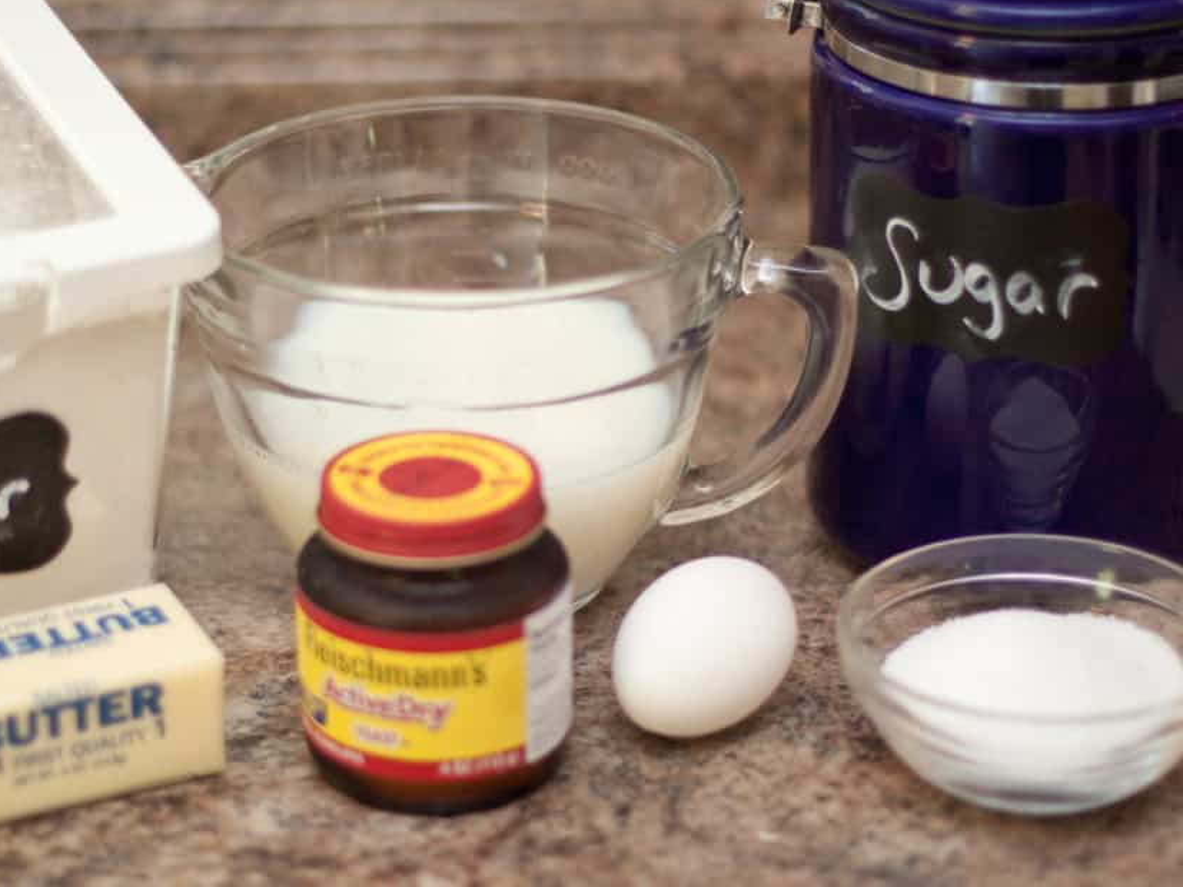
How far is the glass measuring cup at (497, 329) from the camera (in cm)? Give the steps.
Edge pixels: (189, 299), (860, 299)
Real size ≈ 17.2 cm
Size in the image = 860 - 189 = 671 px
Focal length ≈ 4070 px
Distance = focal length × real size / size in the image = 4070 × 17.2 / 671 = 104.3 cm
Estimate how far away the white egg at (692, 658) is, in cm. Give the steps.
Edge pixels: (613, 644), (797, 644)
Real size ≈ 4.5 cm
Size in the image = 797 - 613 = 184 px
Distance = focal length × real size / size in the image = 4070 × 4.5 / 184 = 99.5 cm
